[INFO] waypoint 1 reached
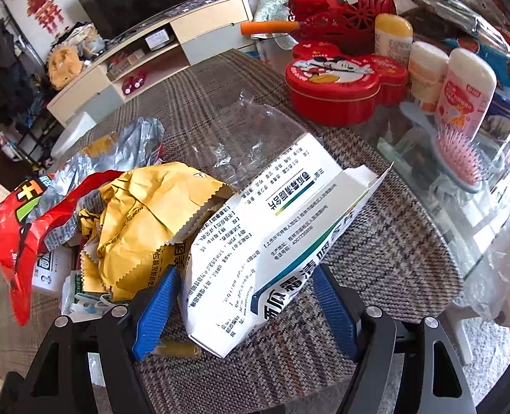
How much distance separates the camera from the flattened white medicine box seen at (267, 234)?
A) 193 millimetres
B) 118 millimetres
B
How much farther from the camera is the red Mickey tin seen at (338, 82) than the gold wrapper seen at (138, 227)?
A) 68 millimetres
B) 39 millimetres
A
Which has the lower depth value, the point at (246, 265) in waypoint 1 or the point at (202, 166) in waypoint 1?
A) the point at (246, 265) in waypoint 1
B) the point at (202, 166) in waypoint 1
A
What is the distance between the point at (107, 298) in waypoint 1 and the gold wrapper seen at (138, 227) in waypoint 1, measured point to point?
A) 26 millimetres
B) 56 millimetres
B
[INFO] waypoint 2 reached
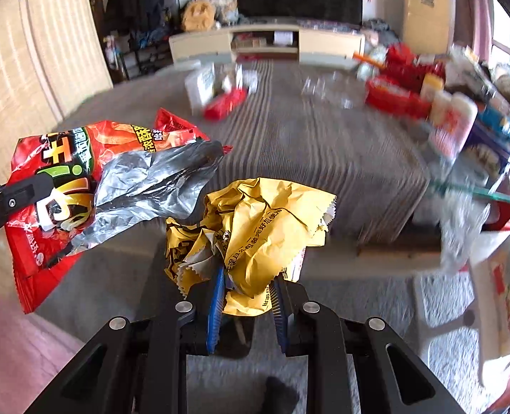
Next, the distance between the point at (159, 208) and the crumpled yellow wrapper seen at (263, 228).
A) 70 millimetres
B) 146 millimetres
A
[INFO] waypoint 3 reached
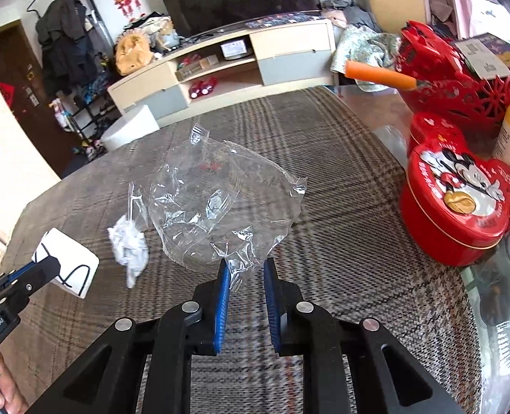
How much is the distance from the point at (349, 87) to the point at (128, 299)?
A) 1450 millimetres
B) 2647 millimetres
A
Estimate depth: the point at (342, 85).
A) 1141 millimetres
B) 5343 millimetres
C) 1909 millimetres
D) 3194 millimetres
A
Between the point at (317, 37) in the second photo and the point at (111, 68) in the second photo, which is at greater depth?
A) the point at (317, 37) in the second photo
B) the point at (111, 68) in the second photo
B
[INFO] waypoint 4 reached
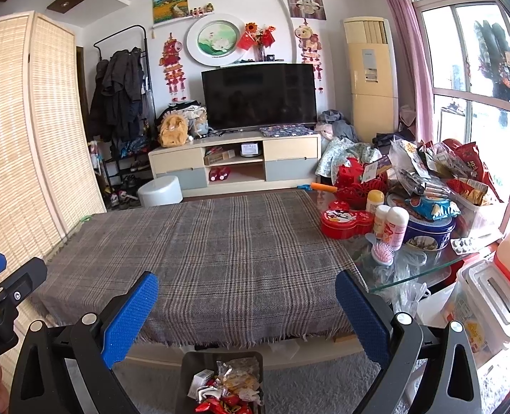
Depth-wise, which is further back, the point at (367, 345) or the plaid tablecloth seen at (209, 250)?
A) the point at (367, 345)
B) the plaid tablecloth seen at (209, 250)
B
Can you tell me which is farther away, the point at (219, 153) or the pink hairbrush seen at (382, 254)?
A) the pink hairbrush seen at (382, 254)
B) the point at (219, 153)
B
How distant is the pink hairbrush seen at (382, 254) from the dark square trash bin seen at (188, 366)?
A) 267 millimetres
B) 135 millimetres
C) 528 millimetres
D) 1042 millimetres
C
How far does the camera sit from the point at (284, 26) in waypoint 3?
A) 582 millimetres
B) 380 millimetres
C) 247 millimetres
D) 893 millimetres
D
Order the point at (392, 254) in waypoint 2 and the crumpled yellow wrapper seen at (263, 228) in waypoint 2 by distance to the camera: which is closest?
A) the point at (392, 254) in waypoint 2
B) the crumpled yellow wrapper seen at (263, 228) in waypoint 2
B
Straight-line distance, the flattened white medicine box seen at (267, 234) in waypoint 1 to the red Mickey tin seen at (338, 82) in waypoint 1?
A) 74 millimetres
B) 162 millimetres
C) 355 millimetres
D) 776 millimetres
B
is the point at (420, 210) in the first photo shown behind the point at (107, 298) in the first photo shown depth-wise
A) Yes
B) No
A
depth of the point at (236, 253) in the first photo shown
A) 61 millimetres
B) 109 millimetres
B
